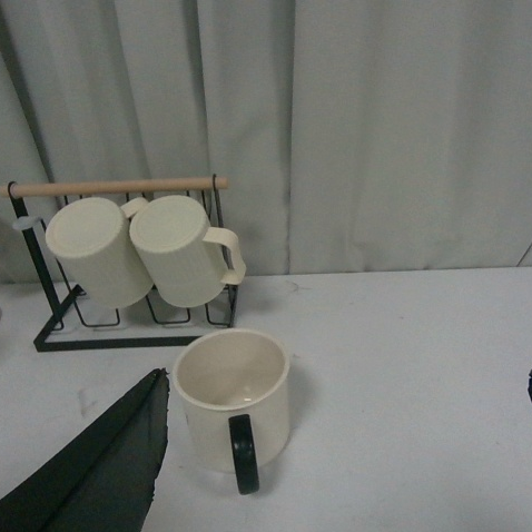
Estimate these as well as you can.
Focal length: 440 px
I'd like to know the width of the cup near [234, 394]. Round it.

about 9 centimeters

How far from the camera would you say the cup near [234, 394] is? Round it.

about 44 centimeters

